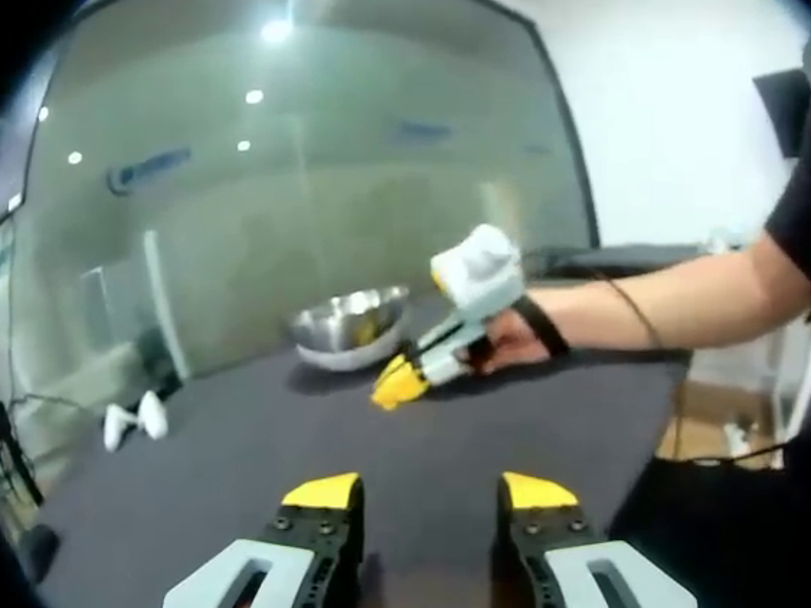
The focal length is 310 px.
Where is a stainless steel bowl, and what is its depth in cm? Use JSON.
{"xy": [350, 320], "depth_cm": 33.8}
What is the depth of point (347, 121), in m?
0.669
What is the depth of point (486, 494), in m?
0.167
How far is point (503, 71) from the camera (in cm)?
93.1
